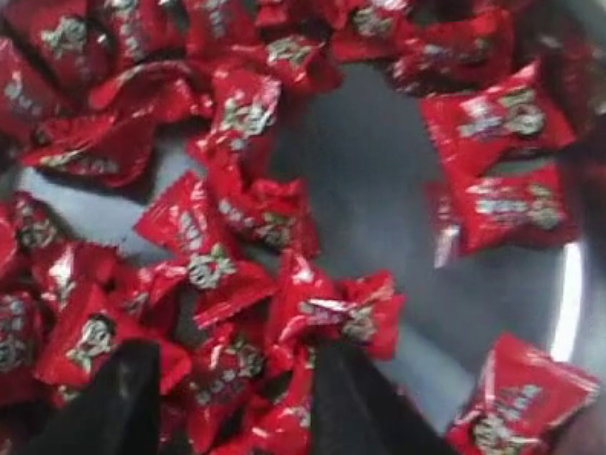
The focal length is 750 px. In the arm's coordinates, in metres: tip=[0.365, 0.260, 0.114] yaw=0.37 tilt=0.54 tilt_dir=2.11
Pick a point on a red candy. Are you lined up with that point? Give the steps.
Red candy: pixel (528, 392)
Where the gripper would land: (268, 362)
Offset right in the picture ≈ 0.075 m
Offset up in the picture ≈ -0.006 m
Picture right, in the arm's axes = (cos(yaw), sin(yaw)) = (cos(0.37), sin(0.37)) = (0.932, 0.362)
Picture up, in the arm's axes = (-sin(yaw), cos(yaw)) = (-0.362, 0.932)
Move = offset right * picture right + offset up * picture up = 0.075 * (0.932, 0.362) + (-0.006) * (-0.362, 0.932) = (0.072, 0.022) m
Goal = tip + move = (0.365, 0.260) + (0.072, 0.022) = (0.437, 0.282) m
Length of the move = sqrt(0.072^2 + 0.022^2) = 0.075 m
Lined up (within 0.02 m)? 0.075 >= 0.02, so no
